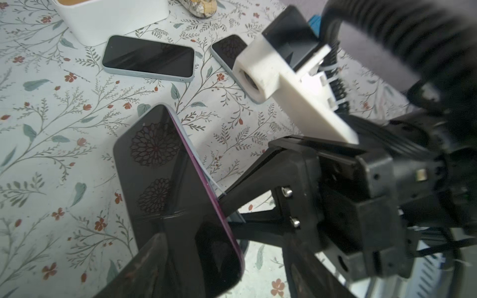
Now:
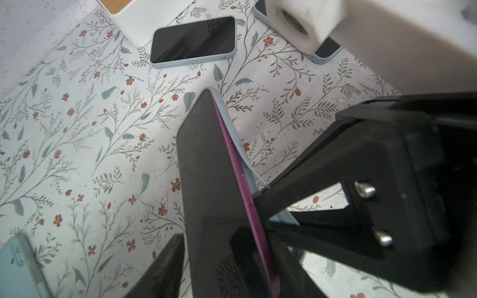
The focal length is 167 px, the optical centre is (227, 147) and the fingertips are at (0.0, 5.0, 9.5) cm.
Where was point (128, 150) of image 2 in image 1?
[58, 154]
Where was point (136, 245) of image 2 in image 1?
[58, 269]
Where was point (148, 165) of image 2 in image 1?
[85, 174]
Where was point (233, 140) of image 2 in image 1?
[193, 153]
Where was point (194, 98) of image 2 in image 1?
[147, 111]
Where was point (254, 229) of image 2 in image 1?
[222, 221]
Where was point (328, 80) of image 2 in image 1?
[262, 116]
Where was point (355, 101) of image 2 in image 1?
[278, 134]
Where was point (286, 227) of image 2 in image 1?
[237, 225]
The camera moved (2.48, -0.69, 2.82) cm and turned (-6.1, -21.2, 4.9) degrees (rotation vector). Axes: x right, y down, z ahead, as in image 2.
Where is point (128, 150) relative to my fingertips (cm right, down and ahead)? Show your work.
Same point in image 1: (58, 154)
Lens distortion: small
Without the rotation = (58, 154) rotated by (6.1, 21.2, -4.9) degrees = (153, 145)
Shift in x = 153 - 128 = 25 px
Pixels from centre = 153 - 227 = -74 px
Depth = (focal length × move right - pixels from centre × move ahead) / shift = (167 × 2.48 - (-74) × 2.82) / 25 = (414.16 - (-208.68)) / 25 = 622.84 / 25 = 24.9 cm
Right of the camera ≈ -14.6 cm
Down from the camera ≈ 0.3 cm
Offset = (right, down, depth) - fingertips = (-14.6, 0.3, 24.9) - (0.0, 5.0, 9.5) = (-14.6, -4.7, 15.4) cm
Is that point where the fingertips would close? no
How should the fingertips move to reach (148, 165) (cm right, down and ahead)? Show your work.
Same point in image 1: (85, 174)
Lens distortion: small
Without the rotation = (85, 174) rotated by (6.1, 21.2, -4.9) degrees = (171, 160)
Shift in x = 171 - 148 = 23 px
Pixels from centre = 171 - 227 = -56 px
Depth = (focal length × move right - pixels from centre × move ahead) / shift = (167 × 2.48 - (-56) × 2.82) / 23 = (414.16 - (-157.92)) / 23 = 572.08 / 23 = 24.9 cm
Right of the camera ≈ -11.7 cm
Down from the camera ≈ 2.5 cm
Offset = (right, down, depth) - fingertips = (-11.7, 2.5, 24.9) - (0.0, 5.0, 9.5) = (-11.7, -2.5, 15.4) cm
Is that point where the fingertips would close? no
